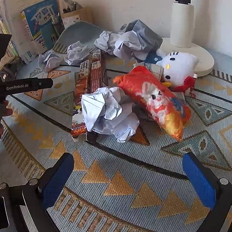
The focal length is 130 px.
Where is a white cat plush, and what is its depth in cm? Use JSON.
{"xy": [180, 67], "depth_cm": 13.5}
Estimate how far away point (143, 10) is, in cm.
24.7
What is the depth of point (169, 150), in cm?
11.6
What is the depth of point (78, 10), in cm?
24.0
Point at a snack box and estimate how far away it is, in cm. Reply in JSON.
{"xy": [87, 81], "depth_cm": 16.9}
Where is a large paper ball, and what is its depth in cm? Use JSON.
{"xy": [108, 112], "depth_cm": 9.9}
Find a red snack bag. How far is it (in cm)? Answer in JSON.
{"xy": [157, 97], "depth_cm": 10.3}
